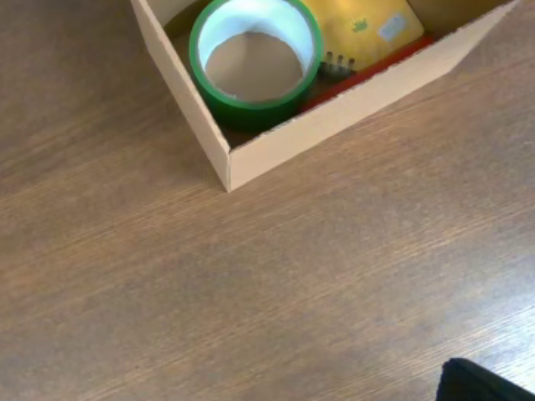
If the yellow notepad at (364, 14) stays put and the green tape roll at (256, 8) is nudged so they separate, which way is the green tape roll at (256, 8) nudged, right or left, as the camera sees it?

left

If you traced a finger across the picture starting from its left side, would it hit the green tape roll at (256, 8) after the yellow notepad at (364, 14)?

no

